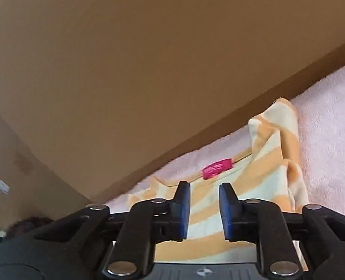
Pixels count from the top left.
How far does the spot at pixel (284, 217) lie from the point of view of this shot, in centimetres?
Approximately 8.7 cm.
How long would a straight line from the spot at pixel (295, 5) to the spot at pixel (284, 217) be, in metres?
Approximately 0.223 m.
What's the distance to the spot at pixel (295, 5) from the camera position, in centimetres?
Approximately 22.4 cm.
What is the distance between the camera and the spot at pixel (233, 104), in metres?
Approximately 0.318 m.
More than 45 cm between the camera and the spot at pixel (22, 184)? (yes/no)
Yes.
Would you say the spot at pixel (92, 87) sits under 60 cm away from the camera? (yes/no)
Yes.
